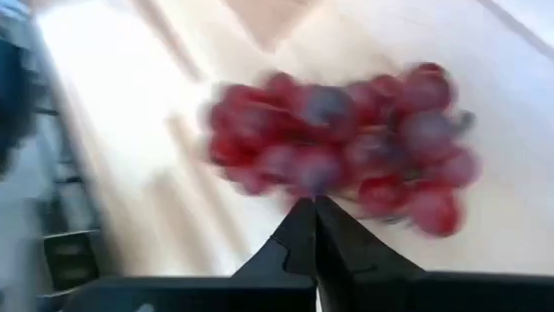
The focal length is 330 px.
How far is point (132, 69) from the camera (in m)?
0.23
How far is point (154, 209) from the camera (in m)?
0.21
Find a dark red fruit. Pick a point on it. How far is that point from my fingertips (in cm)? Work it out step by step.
Where the fingertips would meet: pixel (313, 214), depth: about 10.9 cm
Dark red fruit: pixel (433, 210), depth: about 10.4 cm
Ahead = object depth - fingertip depth = 10.4 - 10.9 = -0.5 cm
Right of the fingertips: about 3.8 cm
Down from the fingertips: about -0.2 cm
Total distance = sqrt(ahead^2 + right^2 + down^2) = sqrt((-0.5)^2 + 3.8^2 + (-0.2)^2) = 3.8 cm
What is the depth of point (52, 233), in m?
0.21
